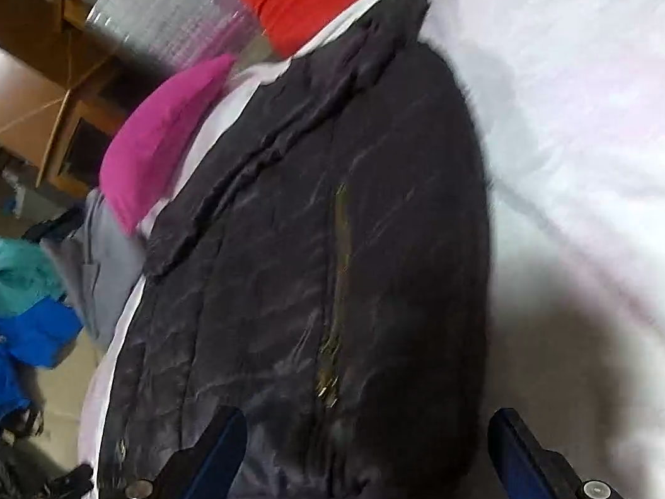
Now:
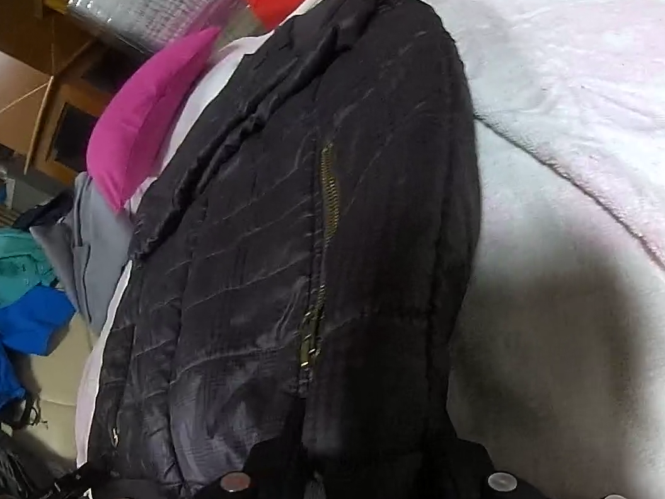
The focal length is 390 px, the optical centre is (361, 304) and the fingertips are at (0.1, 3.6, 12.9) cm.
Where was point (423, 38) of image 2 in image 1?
[436, 88]
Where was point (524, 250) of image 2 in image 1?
[523, 307]
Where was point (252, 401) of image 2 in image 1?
[270, 422]
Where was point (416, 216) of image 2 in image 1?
[431, 264]
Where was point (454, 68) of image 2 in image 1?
[465, 122]
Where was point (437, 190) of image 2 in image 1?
[450, 242]
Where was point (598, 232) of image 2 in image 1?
[589, 296]
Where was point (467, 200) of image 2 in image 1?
[481, 255]
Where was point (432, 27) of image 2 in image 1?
[445, 77]
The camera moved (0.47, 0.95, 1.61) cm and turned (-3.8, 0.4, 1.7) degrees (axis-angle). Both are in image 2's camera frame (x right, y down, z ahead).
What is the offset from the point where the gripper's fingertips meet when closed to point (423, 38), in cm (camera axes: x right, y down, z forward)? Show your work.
Match in image 1: (436, 88)
Lens distortion: too large to triangulate
Estimated depth ≈ 19.1 cm
Right of the camera ≈ 3.7 cm
Down from the camera ≈ -15.9 cm
From the fingertips = (right, down, depth) − fingertips = (3.7, -15.9, 19.1) − (0.1, 3.6, 12.9) = (3.6, -19.5, 6.2) cm
Between the fingers? no
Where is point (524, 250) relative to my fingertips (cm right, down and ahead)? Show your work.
Match in image 1: (523, 307)
Lens distortion: too large to triangulate
Estimated depth ≈ 13.2 cm
Right of the camera ≈ 5.9 cm
Down from the camera ≈ -2.0 cm
From the fingertips = (right, down, depth) − fingertips = (5.9, -2.0, 13.2) − (0.1, 3.6, 12.9) = (5.8, -5.6, 0.3) cm
Between the fingers? no
